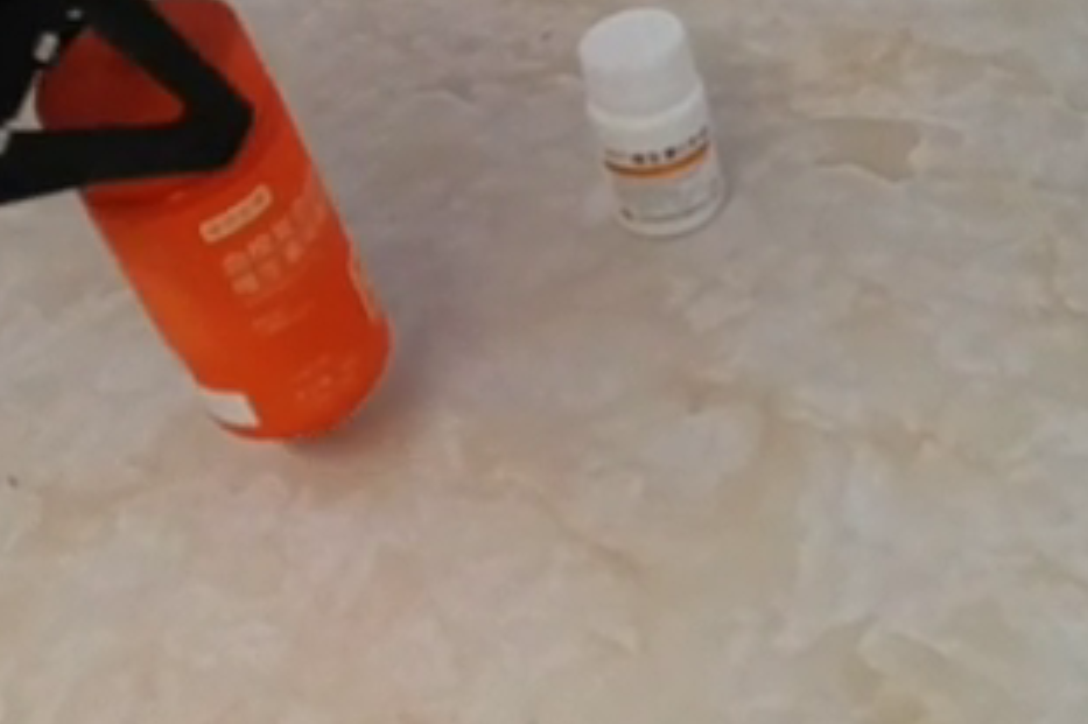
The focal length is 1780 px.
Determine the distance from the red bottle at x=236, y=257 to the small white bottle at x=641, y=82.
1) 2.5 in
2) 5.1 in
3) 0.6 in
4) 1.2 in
2
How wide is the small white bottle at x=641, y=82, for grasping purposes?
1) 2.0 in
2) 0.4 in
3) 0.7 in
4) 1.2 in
4
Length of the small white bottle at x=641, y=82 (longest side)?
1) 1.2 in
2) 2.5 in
2
